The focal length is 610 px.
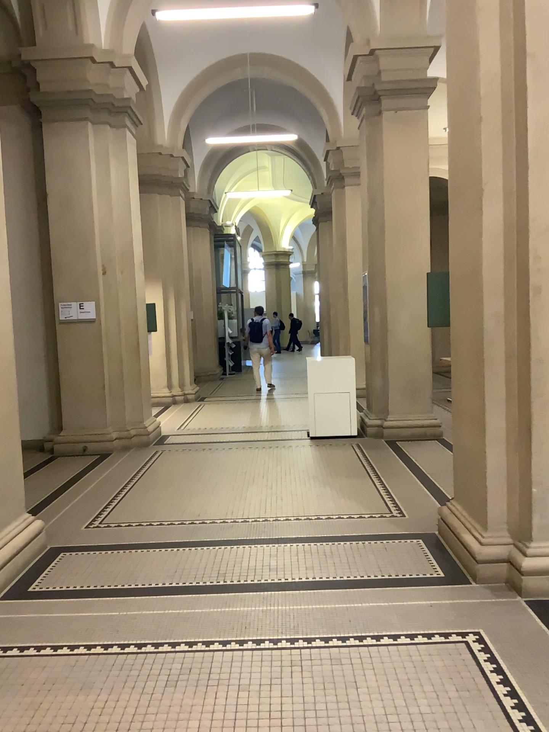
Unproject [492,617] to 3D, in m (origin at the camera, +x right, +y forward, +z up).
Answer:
(1.08, 3.00, -1.28)

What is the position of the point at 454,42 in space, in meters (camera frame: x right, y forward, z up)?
(1.03, 3.47, 1.80)

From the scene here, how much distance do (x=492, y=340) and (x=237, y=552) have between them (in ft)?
6.83

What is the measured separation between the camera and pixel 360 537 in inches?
163

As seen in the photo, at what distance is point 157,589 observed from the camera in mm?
3467

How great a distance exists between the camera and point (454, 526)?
3801 millimetres

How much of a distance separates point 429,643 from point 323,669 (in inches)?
20.5

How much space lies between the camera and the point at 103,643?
290cm

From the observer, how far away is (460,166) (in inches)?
140

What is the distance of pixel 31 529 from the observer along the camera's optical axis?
159 inches

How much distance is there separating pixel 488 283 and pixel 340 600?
75.5 inches

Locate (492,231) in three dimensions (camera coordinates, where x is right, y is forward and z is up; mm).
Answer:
(1213, 3379, 701)

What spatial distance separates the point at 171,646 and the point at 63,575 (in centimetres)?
116

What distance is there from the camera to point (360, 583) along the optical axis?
345 cm

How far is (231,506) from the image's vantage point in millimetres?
4914

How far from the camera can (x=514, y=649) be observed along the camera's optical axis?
2729 mm

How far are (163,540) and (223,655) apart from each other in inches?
61.5
